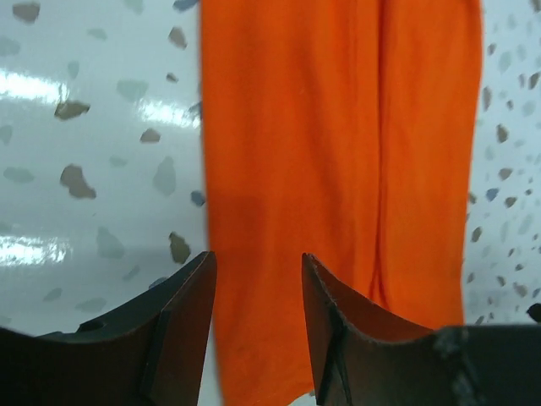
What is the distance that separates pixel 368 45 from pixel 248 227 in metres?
0.15

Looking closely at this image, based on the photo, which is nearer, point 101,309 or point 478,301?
point 101,309

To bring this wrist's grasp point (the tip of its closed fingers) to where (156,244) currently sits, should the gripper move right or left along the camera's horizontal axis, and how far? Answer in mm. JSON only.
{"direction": "left", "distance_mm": 59}

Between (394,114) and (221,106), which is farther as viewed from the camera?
(394,114)

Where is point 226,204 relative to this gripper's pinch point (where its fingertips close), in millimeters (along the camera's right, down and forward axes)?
(-21, -25, 46)

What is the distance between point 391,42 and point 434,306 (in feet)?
0.72

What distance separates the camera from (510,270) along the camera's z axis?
339 mm

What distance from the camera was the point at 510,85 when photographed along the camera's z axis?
0.994 ft

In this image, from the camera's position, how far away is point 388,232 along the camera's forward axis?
0.25 m

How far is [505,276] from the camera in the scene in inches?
13.24

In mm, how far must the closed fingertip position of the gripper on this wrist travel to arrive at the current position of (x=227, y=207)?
56

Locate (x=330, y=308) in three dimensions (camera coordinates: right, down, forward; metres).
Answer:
(0.014, 0.027, 0.086)

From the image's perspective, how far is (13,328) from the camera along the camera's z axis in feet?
0.52

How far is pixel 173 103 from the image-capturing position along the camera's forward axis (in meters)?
0.18

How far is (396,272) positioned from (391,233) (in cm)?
3.3

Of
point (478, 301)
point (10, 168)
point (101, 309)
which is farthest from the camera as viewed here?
point (478, 301)

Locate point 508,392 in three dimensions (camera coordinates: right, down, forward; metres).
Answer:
(0.021, 0.017, 0.030)

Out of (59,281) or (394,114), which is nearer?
(59,281)

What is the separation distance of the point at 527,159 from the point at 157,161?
1.159ft

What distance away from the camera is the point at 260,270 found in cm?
21.0

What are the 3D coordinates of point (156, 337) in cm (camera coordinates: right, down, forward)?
(-2.6, 2.9, 7.1)

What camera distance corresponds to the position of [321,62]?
211 mm

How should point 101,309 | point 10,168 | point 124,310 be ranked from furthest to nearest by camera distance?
point 101,309, point 10,168, point 124,310

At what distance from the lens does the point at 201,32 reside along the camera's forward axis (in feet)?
0.59

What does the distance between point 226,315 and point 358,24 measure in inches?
8.25

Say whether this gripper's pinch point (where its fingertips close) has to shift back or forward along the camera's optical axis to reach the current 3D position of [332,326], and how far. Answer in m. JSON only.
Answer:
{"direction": "back", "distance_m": 0.073}

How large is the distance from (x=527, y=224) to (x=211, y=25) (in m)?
0.36
